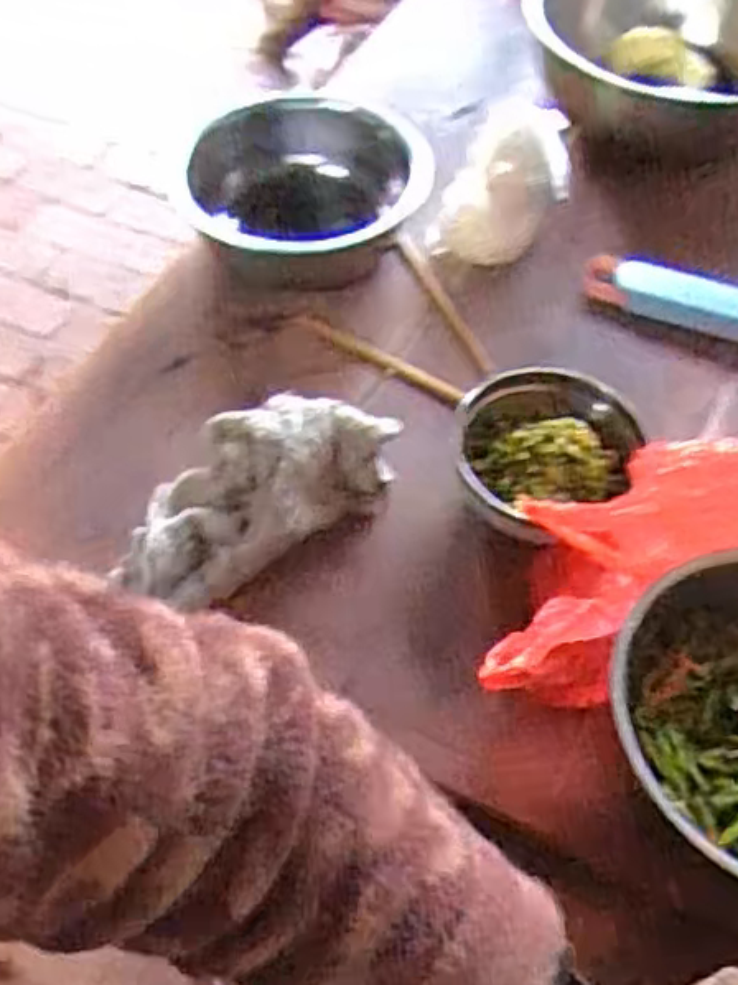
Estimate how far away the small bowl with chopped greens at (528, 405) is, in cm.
76.4
